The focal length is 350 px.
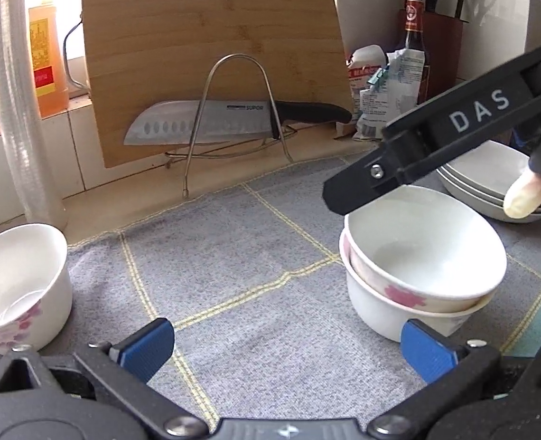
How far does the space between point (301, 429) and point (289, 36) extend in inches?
18.19

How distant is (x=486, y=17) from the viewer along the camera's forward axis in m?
0.504

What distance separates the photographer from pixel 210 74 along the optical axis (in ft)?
1.152

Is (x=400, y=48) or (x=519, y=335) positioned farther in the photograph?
(x=400, y=48)

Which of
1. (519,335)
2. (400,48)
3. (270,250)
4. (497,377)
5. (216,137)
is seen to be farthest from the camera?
(400,48)

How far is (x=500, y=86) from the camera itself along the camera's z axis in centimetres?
8.3

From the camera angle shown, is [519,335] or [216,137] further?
[216,137]

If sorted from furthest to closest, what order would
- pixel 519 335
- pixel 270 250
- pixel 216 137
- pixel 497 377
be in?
1. pixel 216 137
2. pixel 270 250
3. pixel 519 335
4. pixel 497 377

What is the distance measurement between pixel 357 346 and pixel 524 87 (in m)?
0.182

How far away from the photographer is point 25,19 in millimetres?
232

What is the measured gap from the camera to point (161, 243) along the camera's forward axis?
0.315 metres

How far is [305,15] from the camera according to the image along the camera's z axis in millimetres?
430

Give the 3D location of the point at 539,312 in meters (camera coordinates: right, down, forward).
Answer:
(0.221, 0.074, 0.222)

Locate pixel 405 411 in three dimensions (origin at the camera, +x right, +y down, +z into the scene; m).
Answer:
(0.027, 0.038, 0.060)

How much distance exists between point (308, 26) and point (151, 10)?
8.53 inches

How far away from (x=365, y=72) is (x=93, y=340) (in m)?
0.549

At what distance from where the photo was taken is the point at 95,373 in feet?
0.247

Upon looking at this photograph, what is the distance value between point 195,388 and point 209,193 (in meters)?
0.237

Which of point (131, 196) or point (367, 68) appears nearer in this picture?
point (131, 196)

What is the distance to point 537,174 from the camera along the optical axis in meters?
0.131

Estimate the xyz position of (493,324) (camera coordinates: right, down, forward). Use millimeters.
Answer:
(168, 78, 220)

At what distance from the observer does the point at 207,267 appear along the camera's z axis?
28.7cm

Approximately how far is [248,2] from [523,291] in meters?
0.438
